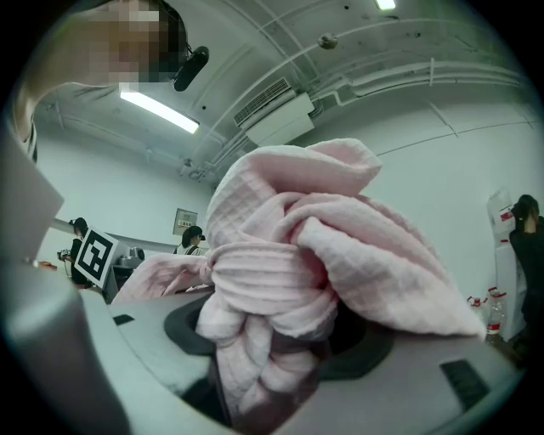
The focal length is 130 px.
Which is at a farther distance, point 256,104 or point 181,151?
point 181,151

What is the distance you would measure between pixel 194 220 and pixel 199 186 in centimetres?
87.5

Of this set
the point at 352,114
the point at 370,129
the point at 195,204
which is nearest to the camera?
the point at 370,129

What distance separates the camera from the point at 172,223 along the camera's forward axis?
2.21 metres

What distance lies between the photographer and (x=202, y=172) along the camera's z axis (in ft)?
8.69

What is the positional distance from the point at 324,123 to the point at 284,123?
2.468ft

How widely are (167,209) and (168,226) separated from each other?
350 mm

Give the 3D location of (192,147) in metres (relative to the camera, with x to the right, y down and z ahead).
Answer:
(-1.650, -1.466, 2.181)

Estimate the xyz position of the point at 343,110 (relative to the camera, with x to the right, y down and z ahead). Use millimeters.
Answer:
(1139, -1754, 1542)

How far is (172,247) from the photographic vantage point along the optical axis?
2.17 m

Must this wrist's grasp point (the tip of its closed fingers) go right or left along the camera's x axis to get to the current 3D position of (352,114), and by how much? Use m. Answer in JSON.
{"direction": "right", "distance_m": 1.222}

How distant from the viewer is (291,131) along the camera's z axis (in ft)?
5.47

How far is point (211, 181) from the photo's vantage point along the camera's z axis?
3.04m

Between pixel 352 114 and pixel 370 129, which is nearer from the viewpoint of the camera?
pixel 370 129

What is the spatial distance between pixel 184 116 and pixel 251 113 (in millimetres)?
891

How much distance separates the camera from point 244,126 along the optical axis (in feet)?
5.22

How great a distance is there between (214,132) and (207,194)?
160.2cm

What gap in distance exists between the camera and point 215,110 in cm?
168.5

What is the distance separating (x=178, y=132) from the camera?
1800mm

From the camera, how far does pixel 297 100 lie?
1.23 metres

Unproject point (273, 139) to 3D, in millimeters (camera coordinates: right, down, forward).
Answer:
(3, -1227, 1807)

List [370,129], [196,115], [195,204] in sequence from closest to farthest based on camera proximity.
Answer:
[370,129] → [196,115] → [195,204]

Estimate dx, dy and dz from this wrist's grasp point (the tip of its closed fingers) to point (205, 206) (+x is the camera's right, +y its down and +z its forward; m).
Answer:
(-1.660, -0.346, 2.831)

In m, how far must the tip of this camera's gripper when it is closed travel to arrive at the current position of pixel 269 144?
2.17

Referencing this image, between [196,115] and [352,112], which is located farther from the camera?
[196,115]

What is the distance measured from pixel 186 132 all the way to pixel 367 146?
2930mm
